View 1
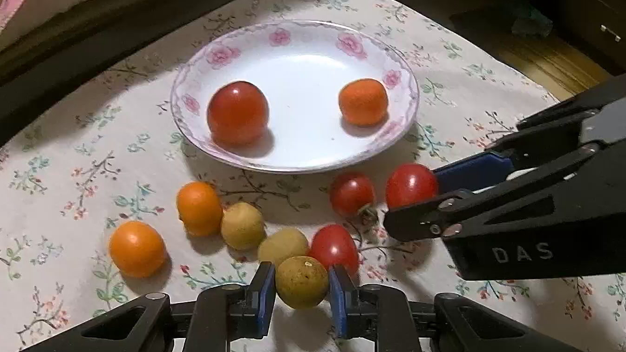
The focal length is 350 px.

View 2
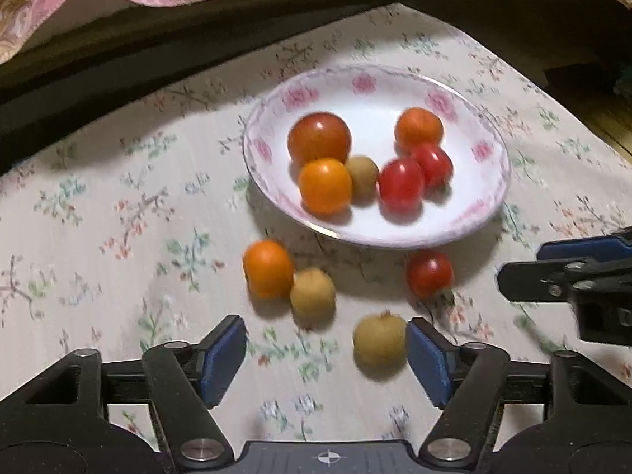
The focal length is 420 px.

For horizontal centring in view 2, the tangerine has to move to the left.
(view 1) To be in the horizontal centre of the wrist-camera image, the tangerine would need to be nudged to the right.
